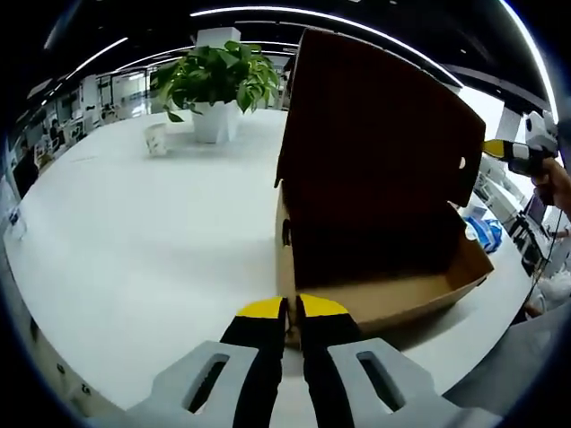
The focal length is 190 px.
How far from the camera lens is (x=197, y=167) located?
1.286ft

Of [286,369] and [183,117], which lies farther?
[183,117]

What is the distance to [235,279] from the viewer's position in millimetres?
210

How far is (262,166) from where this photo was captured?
0.422 meters

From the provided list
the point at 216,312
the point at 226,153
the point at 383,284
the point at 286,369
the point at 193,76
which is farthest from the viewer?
the point at 226,153

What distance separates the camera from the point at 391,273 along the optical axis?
0.210m

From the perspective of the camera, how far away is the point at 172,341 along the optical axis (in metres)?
0.138

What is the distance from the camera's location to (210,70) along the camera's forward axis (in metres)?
0.323

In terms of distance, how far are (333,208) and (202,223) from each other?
190 millimetres

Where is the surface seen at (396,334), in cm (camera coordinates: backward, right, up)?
(-16.5, 13.1, -14.5)

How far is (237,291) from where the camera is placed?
0.199 meters

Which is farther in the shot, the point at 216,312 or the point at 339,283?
the point at 339,283

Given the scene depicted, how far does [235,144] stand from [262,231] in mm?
348

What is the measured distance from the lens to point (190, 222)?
0.268m

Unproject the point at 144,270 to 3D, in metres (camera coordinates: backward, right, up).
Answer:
(-0.191, -0.185, -0.074)

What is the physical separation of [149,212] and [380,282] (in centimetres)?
36.9

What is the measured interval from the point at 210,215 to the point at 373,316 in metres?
0.265

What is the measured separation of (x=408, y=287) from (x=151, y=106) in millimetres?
5890

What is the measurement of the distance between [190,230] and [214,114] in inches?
13.56

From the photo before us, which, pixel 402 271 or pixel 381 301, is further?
pixel 402 271

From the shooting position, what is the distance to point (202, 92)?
0.358 m

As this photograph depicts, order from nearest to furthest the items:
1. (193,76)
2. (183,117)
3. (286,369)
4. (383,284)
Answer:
1. (286,369)
2. (383,284)
3. (193,76)
4. (183,117)

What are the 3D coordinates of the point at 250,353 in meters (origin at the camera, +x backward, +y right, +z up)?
(-0.056, -0.013, -0.052)
